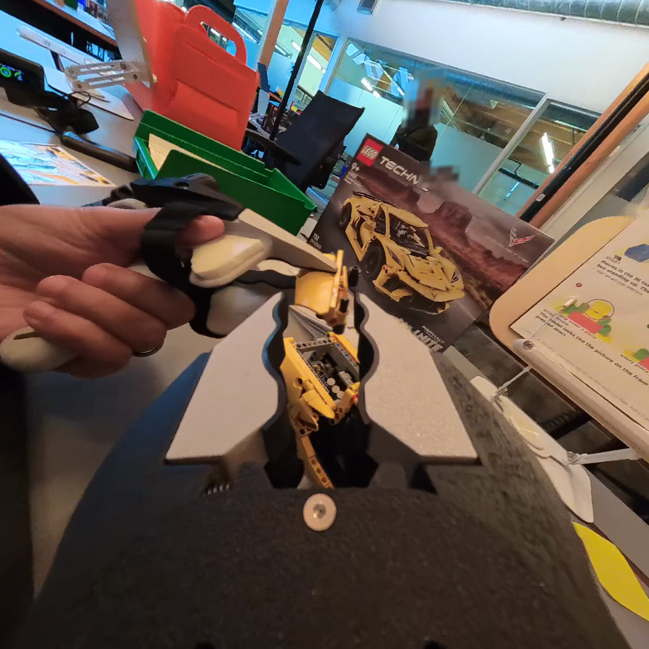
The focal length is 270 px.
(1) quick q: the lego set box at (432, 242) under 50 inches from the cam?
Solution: Yes.
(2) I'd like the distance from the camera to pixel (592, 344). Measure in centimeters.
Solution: 35.6 centimeters.
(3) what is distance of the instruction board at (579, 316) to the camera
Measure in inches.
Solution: 14.6 inches.
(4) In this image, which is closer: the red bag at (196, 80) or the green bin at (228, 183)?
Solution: The green bin.
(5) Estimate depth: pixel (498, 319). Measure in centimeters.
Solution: 41.8 centimeters.
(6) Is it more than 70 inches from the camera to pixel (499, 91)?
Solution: Yes.
